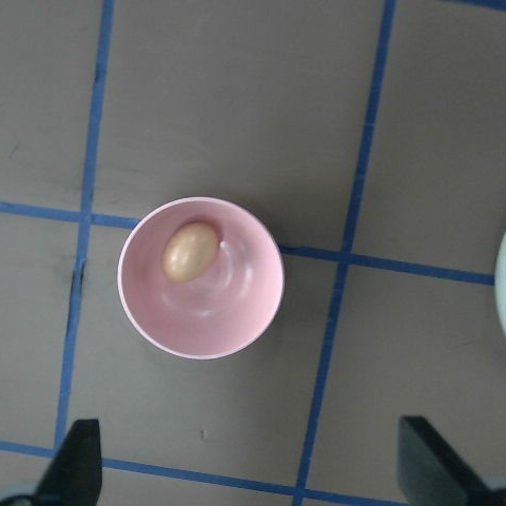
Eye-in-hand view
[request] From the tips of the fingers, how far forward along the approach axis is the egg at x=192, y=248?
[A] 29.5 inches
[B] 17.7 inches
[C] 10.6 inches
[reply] C
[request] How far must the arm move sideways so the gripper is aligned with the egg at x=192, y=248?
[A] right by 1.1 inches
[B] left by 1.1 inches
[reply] B
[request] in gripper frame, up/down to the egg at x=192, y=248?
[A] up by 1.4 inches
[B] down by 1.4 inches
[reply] A
